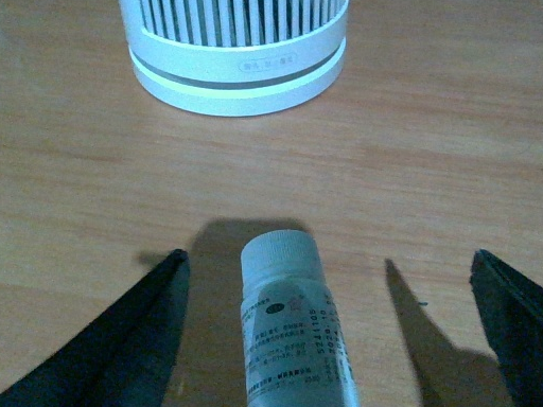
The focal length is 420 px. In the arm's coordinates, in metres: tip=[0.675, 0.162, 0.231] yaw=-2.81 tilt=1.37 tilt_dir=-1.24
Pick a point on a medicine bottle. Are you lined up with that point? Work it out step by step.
Medicine bottle: pixel (293, 337)
Where the gripper would land, going straight down: (321, 326)
Offset right in the image ≈ -0.008 m
Offset up in the image ≈ -0.005 m
Image right, in the arm's axes = (cos(yaw), sin(yaw)) = (cos(-2.81), sin(-2.81)) = (-0.946, -0.326)
Image up, in the arm's axes = (-sin(yaw), cos(yaw)) = (0.326, -0.946)
Move = offset right * image right + offset up * image up = -0.008 * (-0.946, -0.326) + (-0.005) * (0.326, -0.946) = (0.006, 0.007) m
Target = tip + move = (0.675, 0.162) + (0.006, 0.007) = (0.681, 0.169) m
Length of the move = sqrt(0.006^2 + 0.007^2) = 0.009 m
Lined up (within 0.02 m)? 0.009 < 0.02, so yes
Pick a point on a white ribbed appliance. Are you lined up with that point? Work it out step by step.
White ribbed appliance: pixel (233, 9)
Where the gripper would land, going straight down: (321, 326)
Offset right in the image ≈ -0.035 m
Offset up in the image ≈ 0.131 m
Image right, in the arm's axes = (cos(yaw), sin(yaw)) = (cos(-2.81), sin(-2.81)) = (-0.946, -0.326)
Image up, in the arm's axes = (-sin(yaw), cos(yaw)) = (0.326, -0.946)
Move = offset right * image right + offset up * image up = -0.035 * (-0.946, -0.326) + 0.131 * (0.326, -0.946) = (0.076, -0.113) m
Target = tip + move = (0.675, 0.162) + (0.076, -0.113) = (0.751, 0.049) m
Length of the move = sqrt(0.076^2 + (-0.113)^2) = 0.136 m
Lined up (within 0.02 m)? 0.136 >= 0.02, so no
